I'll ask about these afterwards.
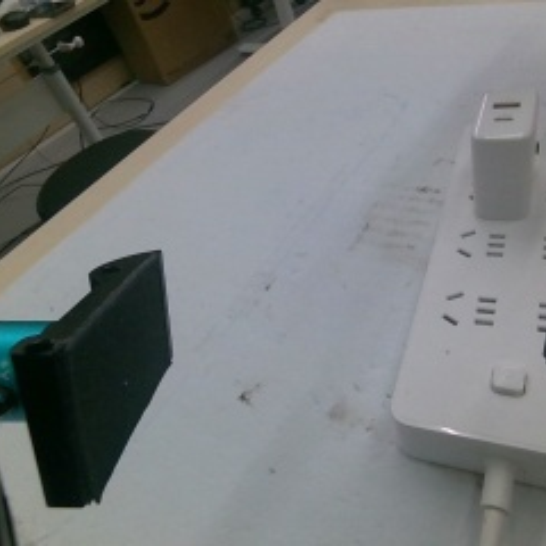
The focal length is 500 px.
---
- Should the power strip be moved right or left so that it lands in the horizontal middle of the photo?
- Left.
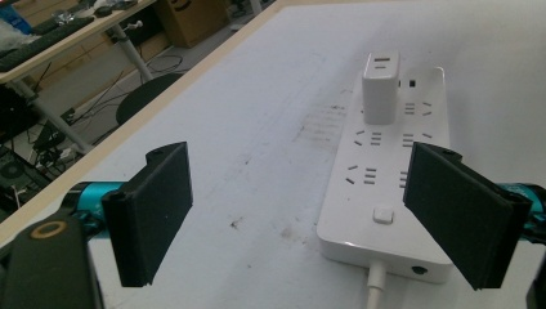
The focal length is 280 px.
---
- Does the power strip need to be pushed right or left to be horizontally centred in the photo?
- Left.
